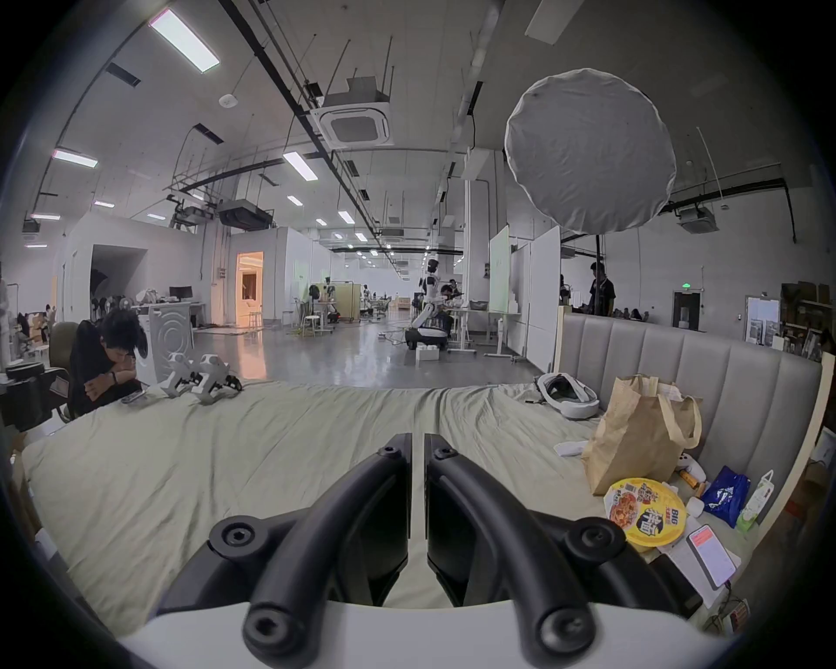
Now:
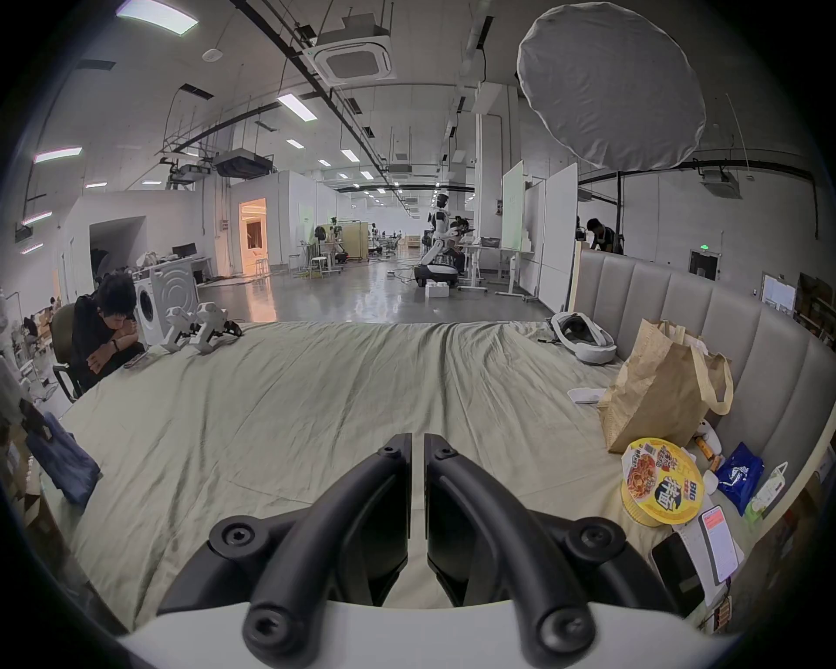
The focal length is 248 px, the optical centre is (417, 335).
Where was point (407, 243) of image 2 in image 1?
[397, 305]
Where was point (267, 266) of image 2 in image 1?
[260, 320]
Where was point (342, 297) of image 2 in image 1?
[332, 357]
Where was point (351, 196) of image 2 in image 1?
[345, 256]
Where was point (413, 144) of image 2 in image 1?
[405, 208]
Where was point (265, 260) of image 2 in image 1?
[258, 313]
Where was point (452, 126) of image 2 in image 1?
[442, 191]
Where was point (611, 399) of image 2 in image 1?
[592, 449]
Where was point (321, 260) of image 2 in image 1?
[313, 319]
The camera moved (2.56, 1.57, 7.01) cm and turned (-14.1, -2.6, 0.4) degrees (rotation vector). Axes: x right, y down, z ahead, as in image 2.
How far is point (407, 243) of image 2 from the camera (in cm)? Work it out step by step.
Match in image 1: (397, 305)
Lens distortion: small
Without the rotation = (397, 305) rotated by (14.1, 2.6, -0.4) degrees = (407, 240)
Parallax in y = 240 - 243 = -3 px, too small to triangulate
Estimated depth ≈ 637.3 cm
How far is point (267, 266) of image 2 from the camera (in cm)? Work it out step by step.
Match in image 1: (260, 320)
Lens distortion: too large to triangulate
Estimated depth ≈ 603.3 cm
